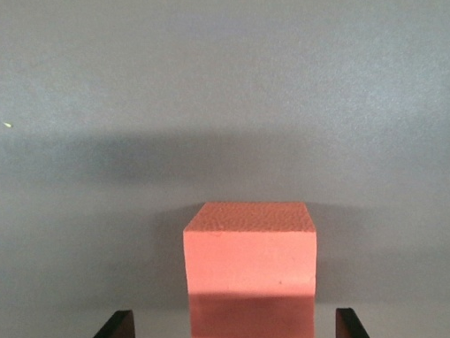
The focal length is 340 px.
| end-effector offset to the orange cube at (249, 277) | right 0.007 m / up 0.021 m / back 0.009 m |
